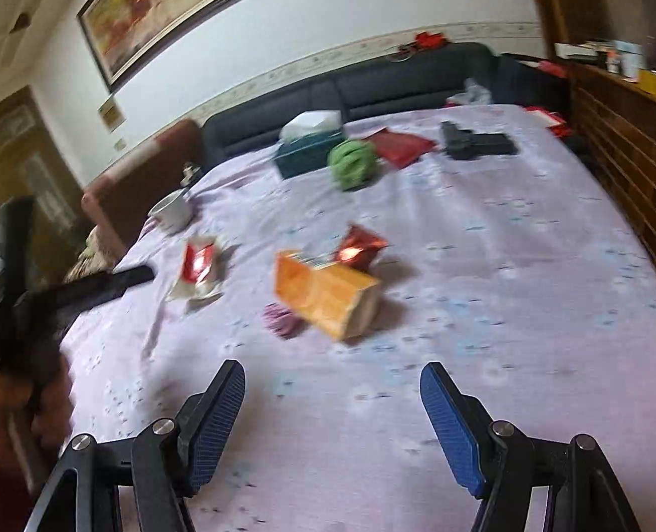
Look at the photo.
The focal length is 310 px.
**Is the small purple scrap near x=280, y=320 farther from the camera than the point at x=410, y=237, or is it the other way around? Reply in plain English.**
The point at x=410, y=237 is the farther one.

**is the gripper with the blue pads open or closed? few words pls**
Open, jaws apart

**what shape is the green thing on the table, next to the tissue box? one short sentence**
It's roughly round, like a ball.

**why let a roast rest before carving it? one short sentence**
Resting helps the meat hold on to its juices when you cut it.

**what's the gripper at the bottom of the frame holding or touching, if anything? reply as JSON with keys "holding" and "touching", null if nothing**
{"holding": null, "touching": null}

**How far is the point at x=298, y=329 from me, looking through this camera? Reply in plain English.**
0.275 m.

